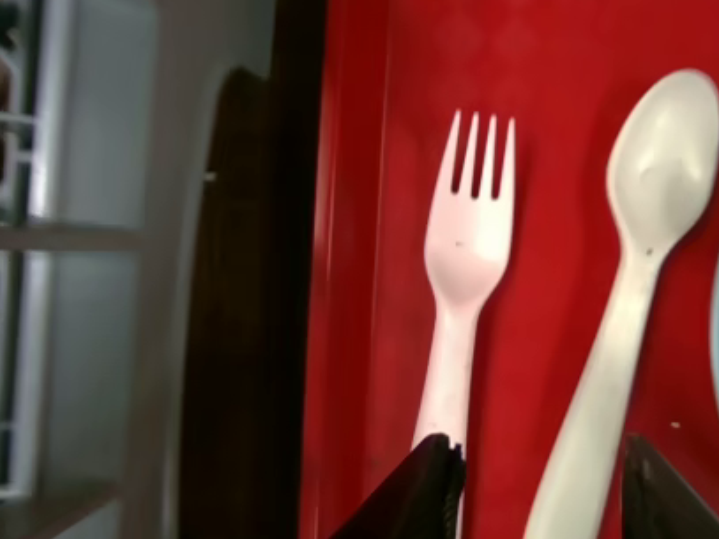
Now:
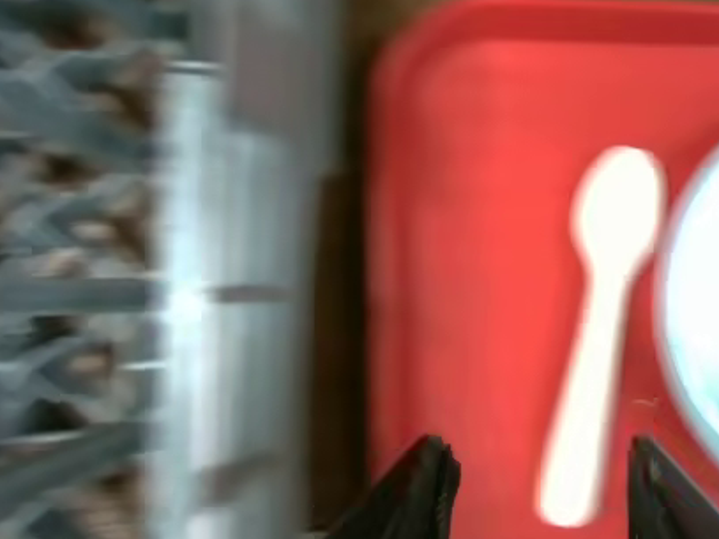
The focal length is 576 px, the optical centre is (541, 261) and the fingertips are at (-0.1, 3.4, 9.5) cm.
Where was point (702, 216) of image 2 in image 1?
out of view
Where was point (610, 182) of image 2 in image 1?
[663, 120]
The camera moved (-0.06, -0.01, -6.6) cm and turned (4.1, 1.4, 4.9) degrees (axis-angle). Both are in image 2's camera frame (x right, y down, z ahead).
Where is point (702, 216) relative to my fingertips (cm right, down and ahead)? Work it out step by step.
Same point in image 1: out of view, so can't triangulate
Depth ~ 24.9 cm
Right of the camera = (x - centre x) * depth / focal length = (702 - 541) * 24.9 / 576 = 7.0 cm
Down from the camera = (y - centre y) * depth / focal length = (216 - 261) * 24.9 / 576 = -1.9 cm
From the fingertips = (right, down, depth) - fingertips = (7.0, -1.9, 24.9) - (-0.1, 3.4, 9.5) = (7.1, -5.3, 15.4) cm
Is that point where the fingertips would close? no
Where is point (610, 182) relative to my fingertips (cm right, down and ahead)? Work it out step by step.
Same point in image 1: (663, 120)
Lens distortion: small
Without the rotation = (663, 120) rotated by (-4.1, -1.4, -4.9) degrees = (636, 154)
Parallax in y = 154 - 182 = -28 px
Pixels from centre = 154 - 261 = -107 px
Depth = (focal length * move down - pixels from centre * move ahead) / parallax = (576 * (-0.01) - (-107) * (-6.6)) / (-28) = (-5.76 - 706.2) / (-28) = -711.96 / (-28) = 25.4 cm
Right of the camera = (x - centre x) * depth / focal length = (610 - 541) * 25.4 / 576 = 3.0 cm
Down from the camera = (y - centre y) * depth / focal length = (182 - 261) * 25.4 / 576 = -3.5 cm
From the fingertips = (right, down, depth) - fingertips = (3.0, -3.5, 25.4) - (-0.1, 3.4, 9.5) = (3.1, -6.9, 15.9) cm
Is that point where the fingertips would close? no
